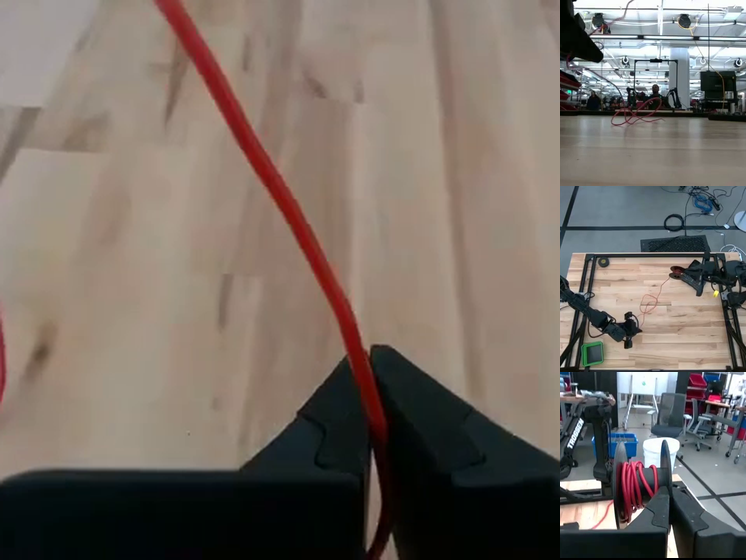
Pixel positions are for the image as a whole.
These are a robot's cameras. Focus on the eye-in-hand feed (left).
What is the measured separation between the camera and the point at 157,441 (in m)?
0.191

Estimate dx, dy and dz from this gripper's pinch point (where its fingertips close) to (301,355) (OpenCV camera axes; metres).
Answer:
(-0.010, 0.011, 0.101)

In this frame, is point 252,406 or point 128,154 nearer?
point 252,406

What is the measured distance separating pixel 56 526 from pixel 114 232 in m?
0.219

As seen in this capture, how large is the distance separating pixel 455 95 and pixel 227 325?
0.199m

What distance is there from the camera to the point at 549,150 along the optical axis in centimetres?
27.3

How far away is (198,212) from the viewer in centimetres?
24.8

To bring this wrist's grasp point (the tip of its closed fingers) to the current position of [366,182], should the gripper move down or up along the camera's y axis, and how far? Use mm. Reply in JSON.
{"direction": "up", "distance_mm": 70}

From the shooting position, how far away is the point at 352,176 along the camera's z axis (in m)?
0.261

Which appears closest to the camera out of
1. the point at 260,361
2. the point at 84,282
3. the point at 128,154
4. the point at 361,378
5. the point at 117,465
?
the point at 361,378

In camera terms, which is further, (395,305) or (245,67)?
(245,67)

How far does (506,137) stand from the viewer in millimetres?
278

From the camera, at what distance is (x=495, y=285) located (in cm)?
22.6

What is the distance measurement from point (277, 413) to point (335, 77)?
8.22 inches

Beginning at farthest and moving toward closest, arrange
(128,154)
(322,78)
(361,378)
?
1. (322,78)
2. (128,154)
3. (361,378)

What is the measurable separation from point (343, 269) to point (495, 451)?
0.173m

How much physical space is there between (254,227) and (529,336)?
0.135 meters

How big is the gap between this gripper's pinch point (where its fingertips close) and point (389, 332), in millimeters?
110

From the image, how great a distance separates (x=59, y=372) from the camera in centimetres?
20.6

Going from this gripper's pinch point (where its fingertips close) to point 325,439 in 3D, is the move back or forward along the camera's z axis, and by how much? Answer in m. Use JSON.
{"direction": "back", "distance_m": 0.044}

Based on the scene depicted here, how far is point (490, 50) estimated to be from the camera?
1.056 feet

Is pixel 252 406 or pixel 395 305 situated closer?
pixel 252 406

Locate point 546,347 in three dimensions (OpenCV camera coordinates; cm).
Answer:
(11.6, 2.9, 21.0)

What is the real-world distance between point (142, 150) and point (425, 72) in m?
0.177

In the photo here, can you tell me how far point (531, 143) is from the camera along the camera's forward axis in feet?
0.904

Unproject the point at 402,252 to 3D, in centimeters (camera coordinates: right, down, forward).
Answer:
(5.8, -1.3, 23.6)

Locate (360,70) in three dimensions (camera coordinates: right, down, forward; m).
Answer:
(0.050, -0.129, 0.308)
